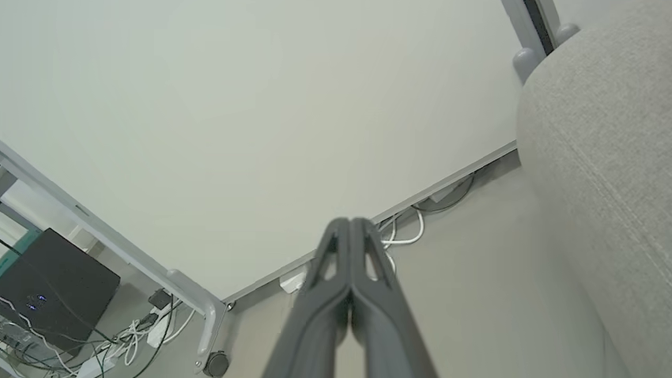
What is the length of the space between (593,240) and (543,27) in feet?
1.789

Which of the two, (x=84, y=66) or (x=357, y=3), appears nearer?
(x=357, y=3)

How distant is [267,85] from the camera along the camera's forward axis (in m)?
0.742

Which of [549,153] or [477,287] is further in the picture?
[477,287]

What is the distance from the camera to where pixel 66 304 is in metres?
1.815

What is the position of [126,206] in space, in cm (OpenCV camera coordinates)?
(-48.8, 4.2, 91.8)

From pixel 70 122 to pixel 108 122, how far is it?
3.18 inches

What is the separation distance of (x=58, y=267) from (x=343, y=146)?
1935 mm

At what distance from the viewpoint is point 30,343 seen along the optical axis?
1.645 metres

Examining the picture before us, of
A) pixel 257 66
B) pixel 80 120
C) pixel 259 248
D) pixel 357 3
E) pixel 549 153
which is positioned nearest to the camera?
pixel 549 153

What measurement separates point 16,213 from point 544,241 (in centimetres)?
274.1

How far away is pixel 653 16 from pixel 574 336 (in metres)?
0.413

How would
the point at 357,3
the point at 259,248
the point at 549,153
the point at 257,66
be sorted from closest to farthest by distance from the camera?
the point at 549,153 → the point at 357,3 → the point at 257,66 → the point at 259,248

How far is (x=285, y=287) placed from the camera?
3.426ft

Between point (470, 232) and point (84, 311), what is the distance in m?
1.970

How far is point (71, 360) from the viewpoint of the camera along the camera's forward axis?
170.1 centimetres

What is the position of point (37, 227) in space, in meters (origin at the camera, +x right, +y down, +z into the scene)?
(-1.784, 0.229, 2.330)

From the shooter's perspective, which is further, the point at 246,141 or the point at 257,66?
the point at 246,141

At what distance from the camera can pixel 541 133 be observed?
14.23 inches

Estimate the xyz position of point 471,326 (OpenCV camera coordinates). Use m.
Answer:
(0.229, 0.232, 0.632)

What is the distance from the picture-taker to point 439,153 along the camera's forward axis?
80.8 cm

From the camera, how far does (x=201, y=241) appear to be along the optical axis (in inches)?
38.16

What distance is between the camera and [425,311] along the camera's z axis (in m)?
0.713
